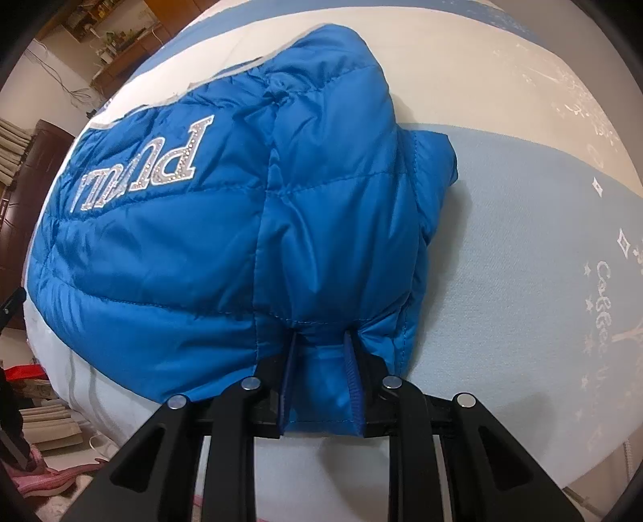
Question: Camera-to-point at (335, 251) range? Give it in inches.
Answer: 3.7 in

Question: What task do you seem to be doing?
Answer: Folding or handling a blue quilted garment

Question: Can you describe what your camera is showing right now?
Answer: A puffy blue quilted garment with silvery lettering lies on a white, cream and blue-grey patterned bed cover, with black gripper fingers at its near edge.

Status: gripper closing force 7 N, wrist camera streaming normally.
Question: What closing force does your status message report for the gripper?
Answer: 7 N

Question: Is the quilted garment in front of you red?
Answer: No, it's blue.

